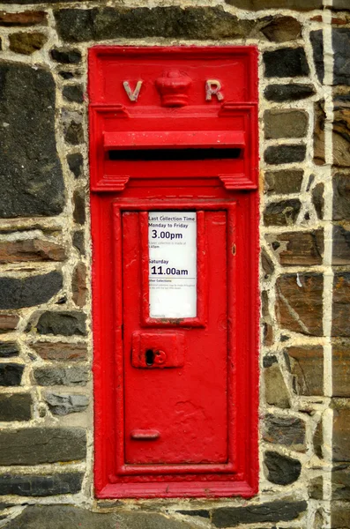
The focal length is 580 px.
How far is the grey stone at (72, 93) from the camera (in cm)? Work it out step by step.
Opposite edges: (62, 93), (83, 93)
Physical size: about 9.8 cm
Apparent size = 83 - 62 = 21 px
Depth = focal length * physical size / apparent size = 580 * 9.8 / 21 = 270.7 cm
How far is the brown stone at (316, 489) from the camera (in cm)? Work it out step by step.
Opposite edges: (316, 477), (316, 499)
Physical size: about 10.9 cm
Apparent size = 499 - 477 = 22 px
Depth = focal length * physical size / apparent size = 580 * 10.9 / 22 = 287.4 cm
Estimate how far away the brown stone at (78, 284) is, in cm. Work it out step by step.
Opposite edges: (80, 262), (80, 307)
Physical size: about 20.9 cm
Apparent size = 307 - 262 = 45 px
Depth = focal length * physical size / apparent size = 580 * 20.9 / 45 = 269.4 cm
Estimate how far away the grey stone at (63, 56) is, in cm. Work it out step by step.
Opposite edges: (50, 55), (81, 56)
Physical size: about 14.3 cm
Apparent size = sqrt((81 - 50)^2 + (56 - 55)^2) = 31 px
Depth = focal length * physical size / apparent size = 580 * 14.3 / 31 = 267.5 cm
